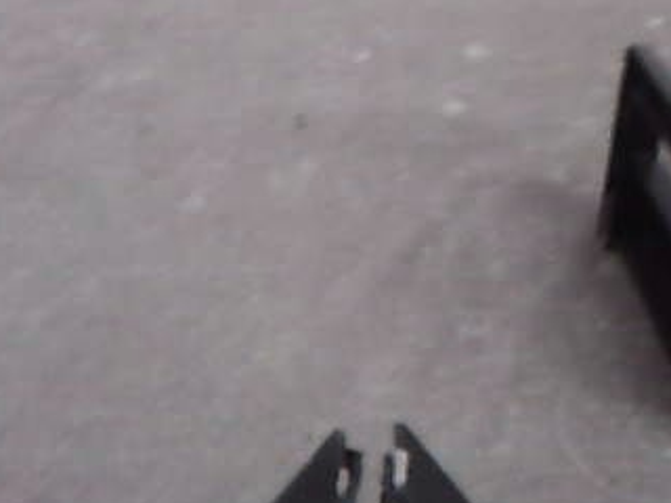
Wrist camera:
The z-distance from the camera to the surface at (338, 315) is 13 inches.
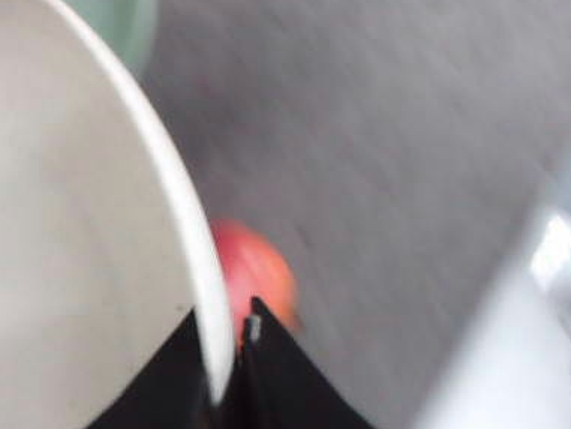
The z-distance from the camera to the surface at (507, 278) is 20 inches.
